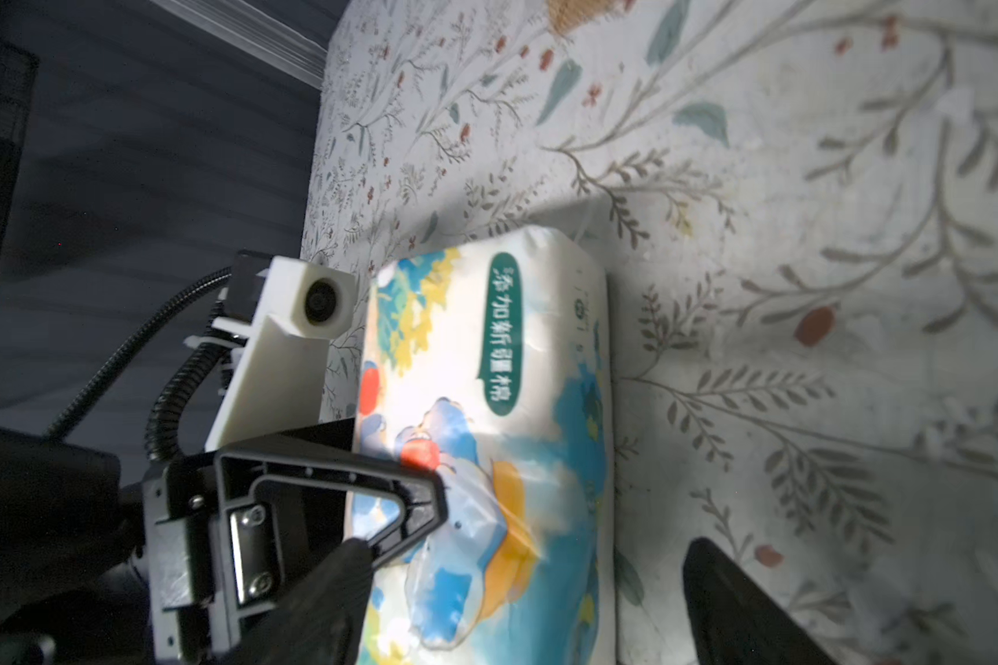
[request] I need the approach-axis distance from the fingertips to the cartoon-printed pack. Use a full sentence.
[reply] Ignoring sideways offset, the cartoon-printed pack is ahead of the fingertips along the tool axis by 4.0cm.
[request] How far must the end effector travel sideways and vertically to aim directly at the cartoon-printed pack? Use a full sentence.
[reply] Getting the TCP in line with the cartoon-printed pack takes 1.5cm left and 2.3cm up.
